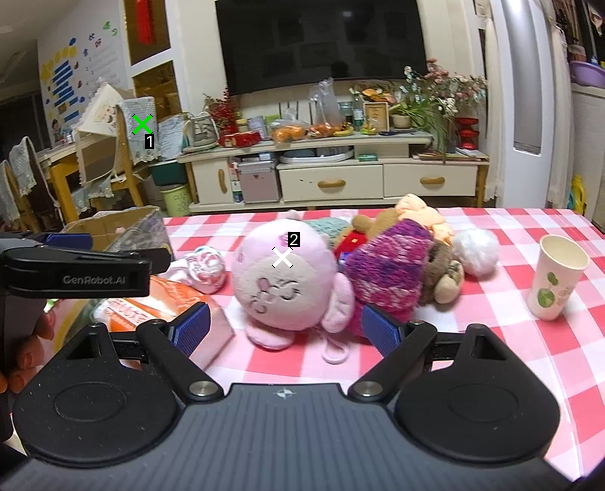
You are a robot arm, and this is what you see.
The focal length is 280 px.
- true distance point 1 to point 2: 162.0 cm
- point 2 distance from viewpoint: 22.0 cm
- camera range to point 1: 141.6 cm
